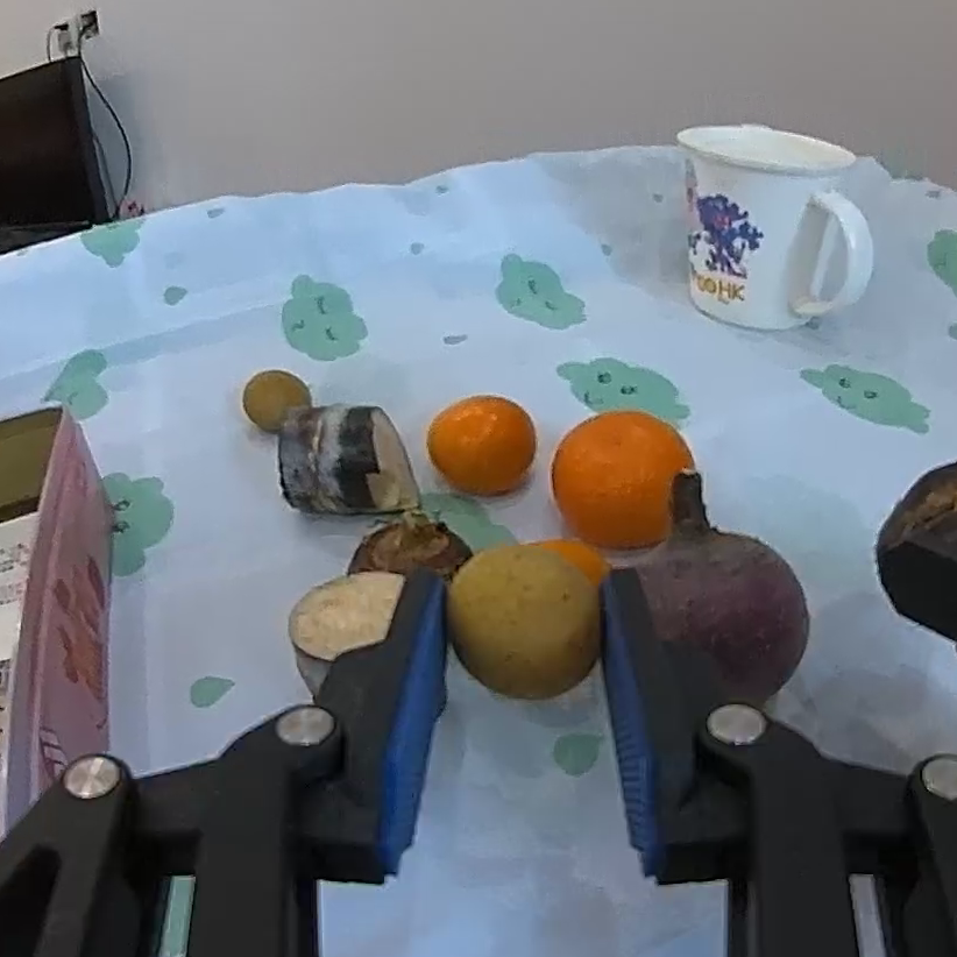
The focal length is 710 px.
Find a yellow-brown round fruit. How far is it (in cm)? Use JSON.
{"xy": [519, 610], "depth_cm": 10.6}
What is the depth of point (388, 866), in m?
0.066
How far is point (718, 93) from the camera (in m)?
1.153
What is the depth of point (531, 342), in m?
0.355
